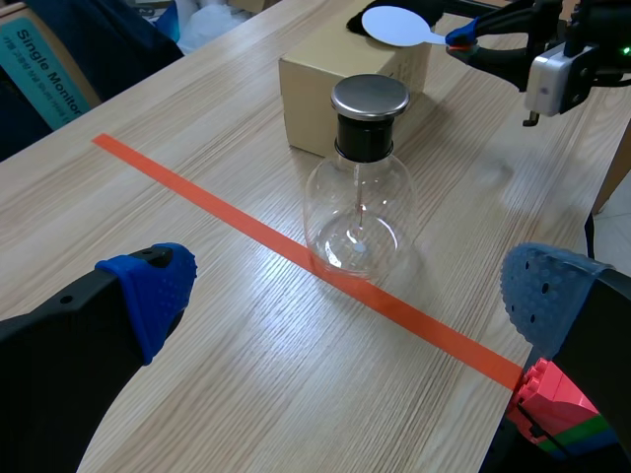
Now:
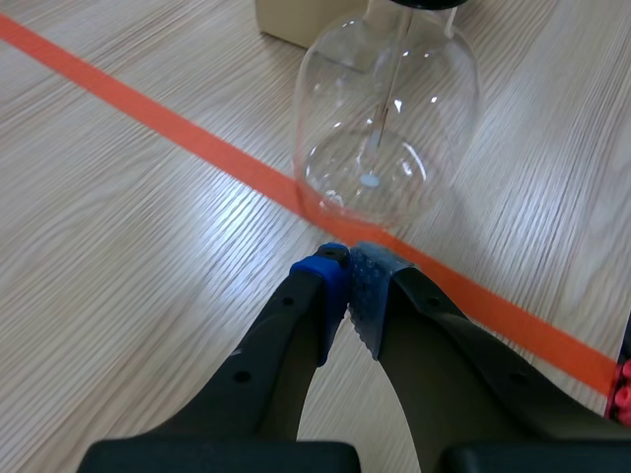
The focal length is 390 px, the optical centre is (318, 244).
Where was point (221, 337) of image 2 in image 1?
[259, 349]
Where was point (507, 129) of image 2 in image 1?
[461, 207]
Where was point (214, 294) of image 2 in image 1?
[256, 322]
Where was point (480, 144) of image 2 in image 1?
[440, 219]
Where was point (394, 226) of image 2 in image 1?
[375, 278]
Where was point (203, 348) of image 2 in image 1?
[248, 356]
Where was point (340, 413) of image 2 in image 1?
[332, 396]
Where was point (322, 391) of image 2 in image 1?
[321, 383]
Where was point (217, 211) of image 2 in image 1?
[258, 270]
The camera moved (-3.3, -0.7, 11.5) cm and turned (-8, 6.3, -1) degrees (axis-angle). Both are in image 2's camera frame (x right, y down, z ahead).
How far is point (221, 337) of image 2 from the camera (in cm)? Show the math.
In image 1: (259, 349)
Lens distortion: small
Corrected for the turn = (259, 349) rotated by (8, -6.3, 1) degrees = (215, 293)
Parallax in y = 293 − 337 = -44 px
Pixels from centre = 293 − 244 = 49 px
Depth = (focal length × move down − pixels from centre × move ahead) / parallax = (390 × (-0.7) − 49 × 11.5) / (-44) = (-273 − 563.5) / (-44) = -836.5 / (-44) = 19.0 cm
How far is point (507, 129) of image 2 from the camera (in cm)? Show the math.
In image 1: (461, 207)
Lens distortion: small
Corrected for the turn = (461, 207) rotated by (8, -6.3, 1) degrees = (418, 155)
Parallax in x = 418 − 507 = -89 px
Pixels from centre = 418 − 318 = 100 px
Depth = (focal length × move right − pixels from centre × move ahead) / parallax = (390 × (-3.3) − 100 × 11.5) / (-89) = (-1287 − 1150) / (-89) = -2437 / (-89) = 27.4 cm
